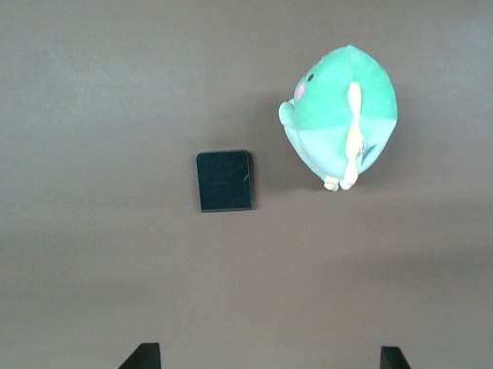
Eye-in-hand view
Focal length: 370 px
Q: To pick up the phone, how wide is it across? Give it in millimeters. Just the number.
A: 76
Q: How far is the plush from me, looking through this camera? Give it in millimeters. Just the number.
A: 341
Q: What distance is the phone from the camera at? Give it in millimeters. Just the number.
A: 525
